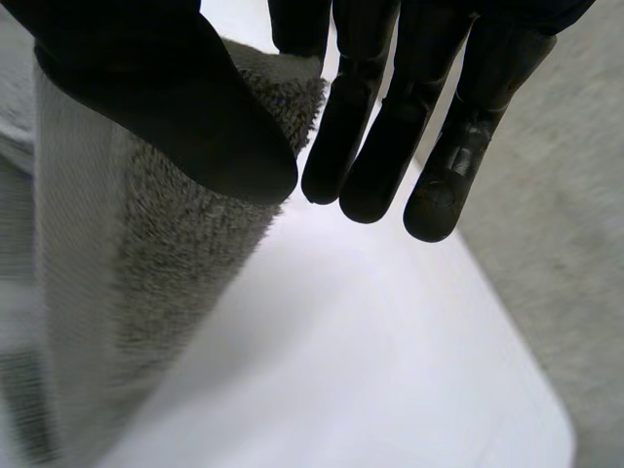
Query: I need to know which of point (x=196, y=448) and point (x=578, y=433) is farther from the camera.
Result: Between point (x=578, y=433) and point (x=196, y=448), the one that lies farther from the camera is point (x=578, y=433).
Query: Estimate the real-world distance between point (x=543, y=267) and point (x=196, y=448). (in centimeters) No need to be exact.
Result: The distance from point (x=543, y=267) to point (x=196, y=448) is 55 cm.
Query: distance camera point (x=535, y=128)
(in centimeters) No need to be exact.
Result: The distance from the camera to point (x=535, y=128) comes out to 56 cm.
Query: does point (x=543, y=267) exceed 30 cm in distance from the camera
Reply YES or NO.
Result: YES
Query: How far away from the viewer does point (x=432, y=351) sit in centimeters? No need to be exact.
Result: Looking through the camera, point (x=432, y=351) is about 46 cm away.
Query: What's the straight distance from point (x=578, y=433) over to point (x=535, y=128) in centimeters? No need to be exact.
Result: Point (x=578, y=433) and point (x=535, y=128) are 48 cm apart.
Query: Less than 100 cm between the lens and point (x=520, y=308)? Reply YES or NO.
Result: YES
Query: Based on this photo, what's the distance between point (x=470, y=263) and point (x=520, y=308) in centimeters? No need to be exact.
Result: The distance of point (x=470, y=263) from point (x=520, y=308) is about 11 cm.
